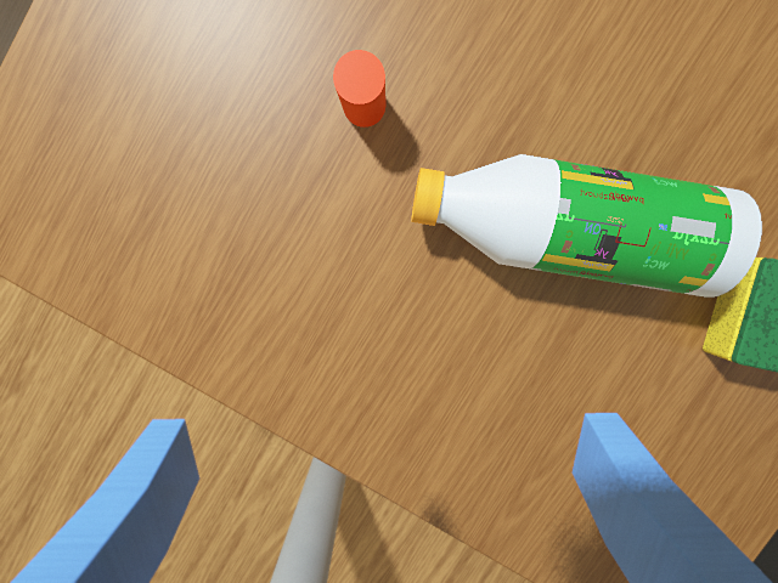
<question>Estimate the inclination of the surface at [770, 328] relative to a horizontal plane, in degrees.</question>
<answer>approximately 0°</answer>
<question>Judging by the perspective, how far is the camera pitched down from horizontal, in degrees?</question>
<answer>approximately 84°</answer>
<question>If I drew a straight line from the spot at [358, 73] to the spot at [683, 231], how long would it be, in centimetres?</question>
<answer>approximately 18.1 centimeters</answer>
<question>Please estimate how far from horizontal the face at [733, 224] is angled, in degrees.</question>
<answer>approximately 16°</answer>
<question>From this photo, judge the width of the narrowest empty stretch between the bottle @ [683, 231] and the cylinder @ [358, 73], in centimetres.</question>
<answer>approximately 4.0 centimeters</answer>
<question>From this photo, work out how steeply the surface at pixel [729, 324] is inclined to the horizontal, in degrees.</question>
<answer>approximately 89°</answer>
